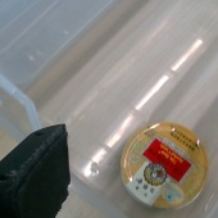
Input: Which has more distance from the camera: the spot at pixel (x=122, y=195) or the spot at pixel (x=51, y=89)?
1. the spot at pixel (x=122, y=195)
2. the spot at pixel (x=51, y=89)
Output: 2
Input: Which of the spot at pixel (x=142, y=37) or the red label at (x=164, y=164) is the shorter distance from the camera?
1. the spot at pixel (x=142, y=37)
2. the red label at (x=164, y=164)
Output: 2
Input: So how far away from us is the spot at pixel (x=107, y=33) in this picture?
1. 12.2 in
2. 6.1 in
3. 3.1 in
4. 1.6 in
Output: 1
Input: Given the spot at pixel (x=69, y=48) and the spot at pixel (x=175, y=214), return the one farther from the camera.
1. the spot at pixel (x=69, y=48)
2. the spot at pixel (x=175, y=214)
Output: 1
Input: If you stretched a string from the spot at pixel (x=107, y=33) straight to the red label at (x=164, y=164), how long would it be?
1. 6.5 in
2. 3.5 in
Output: 1
Input: How far off is the spot at pixel (x=164, y=139) from whoever took this picture?
1. 8.6 in
2. 18.4 in
Output: 1
